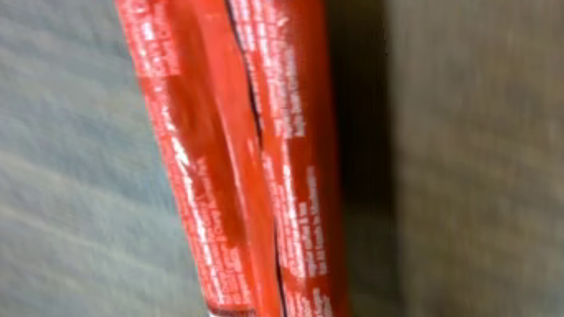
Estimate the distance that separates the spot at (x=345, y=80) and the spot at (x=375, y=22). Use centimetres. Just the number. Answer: 0.9
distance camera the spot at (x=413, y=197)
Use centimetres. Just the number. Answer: 7.7
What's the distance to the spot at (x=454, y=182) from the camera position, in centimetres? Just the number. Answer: 7.4
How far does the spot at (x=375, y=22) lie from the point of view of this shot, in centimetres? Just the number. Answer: 6.9
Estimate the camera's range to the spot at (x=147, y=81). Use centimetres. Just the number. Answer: 7.7
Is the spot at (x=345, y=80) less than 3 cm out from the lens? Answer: no
